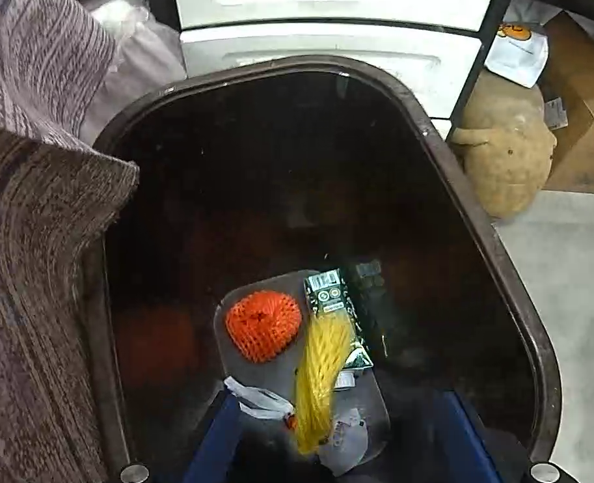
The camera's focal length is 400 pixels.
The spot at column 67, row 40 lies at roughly 15 cm from the camera.
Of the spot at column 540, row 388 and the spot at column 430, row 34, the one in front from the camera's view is the spot at column 540, row 388.
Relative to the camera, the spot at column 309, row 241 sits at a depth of 43 cm.
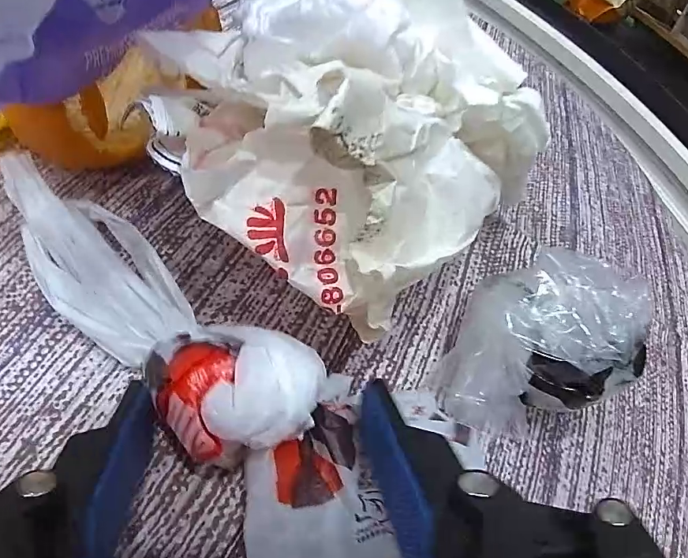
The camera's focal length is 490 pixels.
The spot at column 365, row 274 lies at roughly 11 cm from the camera.
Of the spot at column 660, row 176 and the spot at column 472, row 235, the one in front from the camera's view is the spot at column 472, row 235.
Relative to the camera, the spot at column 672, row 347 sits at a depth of 21 cm.
